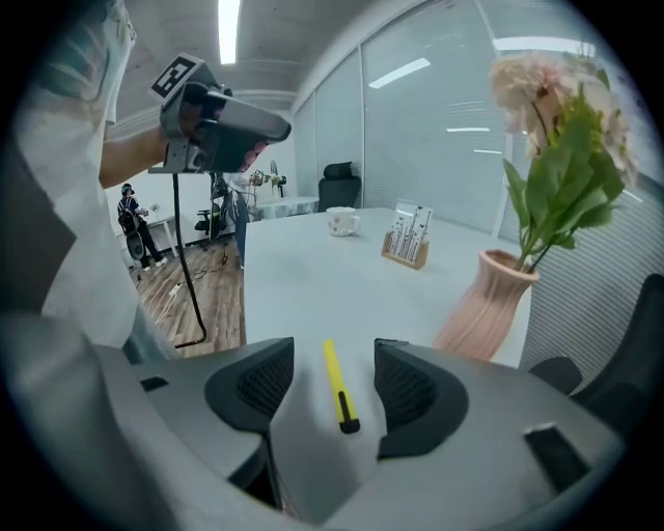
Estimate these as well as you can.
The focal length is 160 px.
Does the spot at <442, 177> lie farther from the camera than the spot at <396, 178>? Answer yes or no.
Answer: no
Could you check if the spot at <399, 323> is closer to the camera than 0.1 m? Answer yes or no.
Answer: no
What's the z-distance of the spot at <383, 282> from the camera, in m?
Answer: 0.288
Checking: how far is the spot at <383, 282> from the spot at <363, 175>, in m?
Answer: 1.383
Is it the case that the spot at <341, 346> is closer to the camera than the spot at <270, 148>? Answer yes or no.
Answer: yes
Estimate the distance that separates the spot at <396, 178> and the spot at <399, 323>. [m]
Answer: 1.170
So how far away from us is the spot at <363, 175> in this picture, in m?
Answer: 1.355
